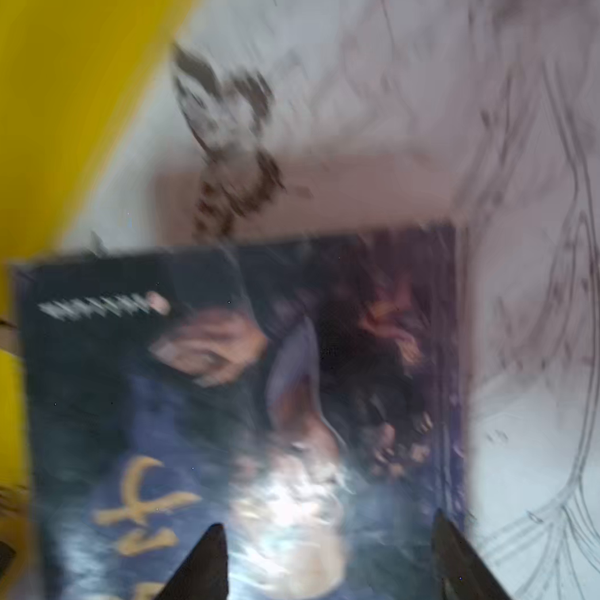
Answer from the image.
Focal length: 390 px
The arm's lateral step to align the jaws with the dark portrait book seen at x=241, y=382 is 1.1 inches to the left.
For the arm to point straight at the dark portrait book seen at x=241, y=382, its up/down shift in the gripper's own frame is 0.4 inches up.
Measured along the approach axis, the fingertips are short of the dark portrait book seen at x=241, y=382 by 1.9 inches.
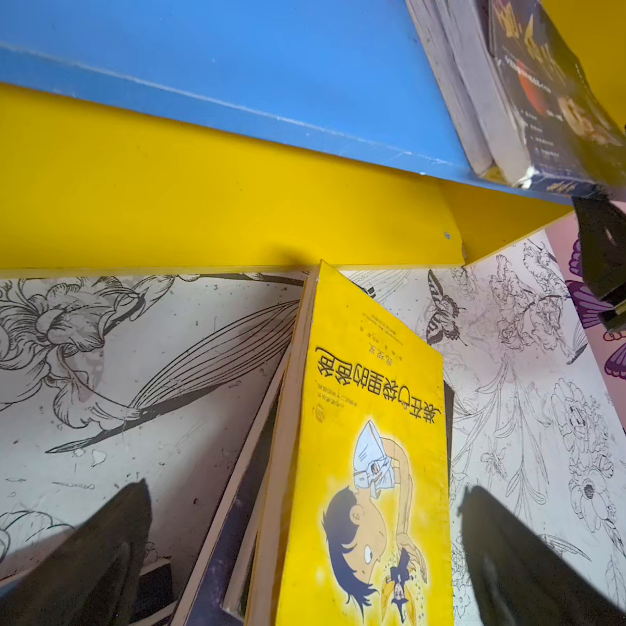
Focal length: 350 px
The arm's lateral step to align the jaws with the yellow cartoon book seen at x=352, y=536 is 1.0 inches to the right.
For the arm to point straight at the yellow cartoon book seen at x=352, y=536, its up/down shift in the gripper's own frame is 3.5 inches down.
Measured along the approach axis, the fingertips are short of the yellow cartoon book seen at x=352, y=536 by 1.9 inches.
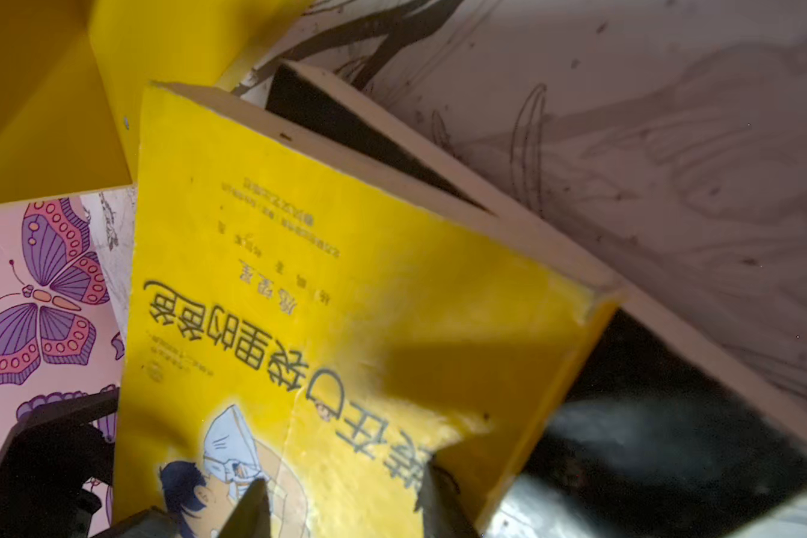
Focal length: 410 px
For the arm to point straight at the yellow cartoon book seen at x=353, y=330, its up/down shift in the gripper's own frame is 1.2 inches up.
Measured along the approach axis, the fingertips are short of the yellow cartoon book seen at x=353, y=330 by 0.9 inches.
